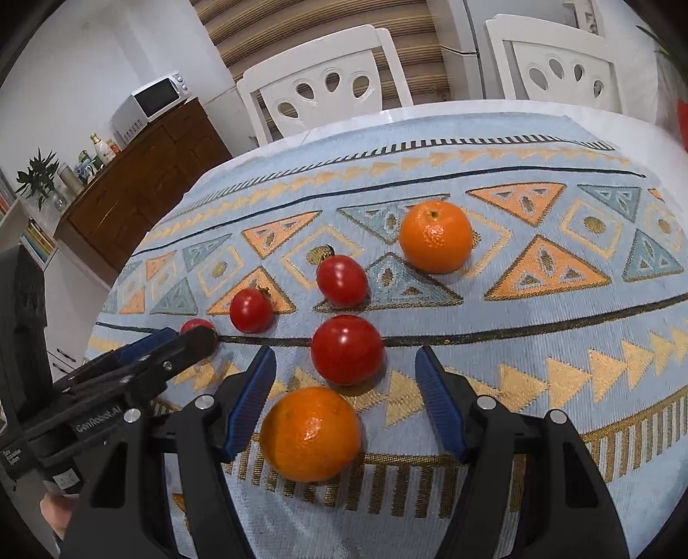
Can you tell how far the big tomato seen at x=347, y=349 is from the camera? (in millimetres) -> Depth: 110 millimetres.
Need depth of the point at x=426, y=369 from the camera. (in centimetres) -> Around 9.8 centimetres.
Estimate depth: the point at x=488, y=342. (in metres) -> Maybe 0.114 metres.
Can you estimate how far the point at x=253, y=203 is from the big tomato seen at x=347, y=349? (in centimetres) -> Roughly 21.2 centimetres.
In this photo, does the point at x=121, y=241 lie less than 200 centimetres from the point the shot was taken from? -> Yep.
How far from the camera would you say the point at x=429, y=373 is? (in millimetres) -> The point at x=429, y=373 sits about 94 millimetres away.
